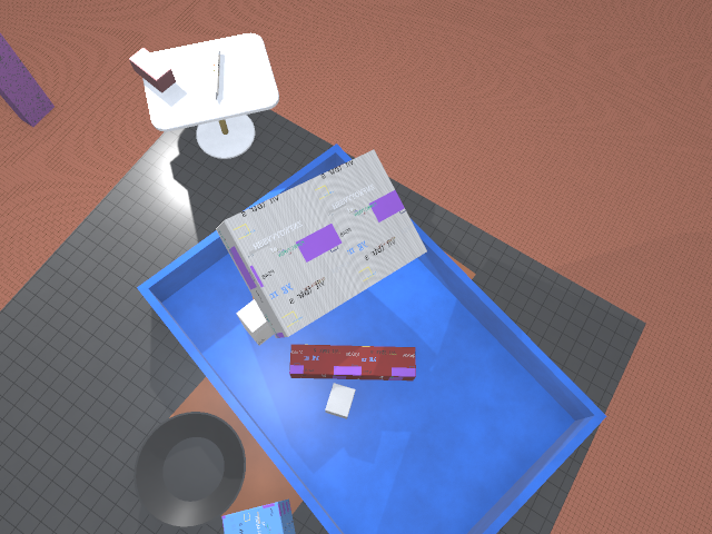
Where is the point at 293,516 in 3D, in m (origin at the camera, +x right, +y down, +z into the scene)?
(-0.091, 0.363, 0.826)

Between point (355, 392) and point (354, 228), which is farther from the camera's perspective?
point (355, 392)

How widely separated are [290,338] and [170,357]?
192mm

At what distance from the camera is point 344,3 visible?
2.355m

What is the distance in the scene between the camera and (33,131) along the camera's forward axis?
2.083 meters

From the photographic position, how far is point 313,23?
231.1cm

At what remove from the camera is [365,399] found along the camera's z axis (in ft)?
2.909

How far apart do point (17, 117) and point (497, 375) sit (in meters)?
2.038

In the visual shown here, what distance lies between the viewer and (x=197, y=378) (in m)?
0.892

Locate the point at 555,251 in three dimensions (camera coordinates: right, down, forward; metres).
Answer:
(0.697, -0.052, 1.982)

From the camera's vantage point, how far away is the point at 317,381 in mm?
895

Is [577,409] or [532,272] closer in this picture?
[577,409]

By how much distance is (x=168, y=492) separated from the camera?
2.708ft

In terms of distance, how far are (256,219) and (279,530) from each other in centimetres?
38.9

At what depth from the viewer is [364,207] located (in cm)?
84.6

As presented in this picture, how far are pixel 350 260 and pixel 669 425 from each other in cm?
146.7
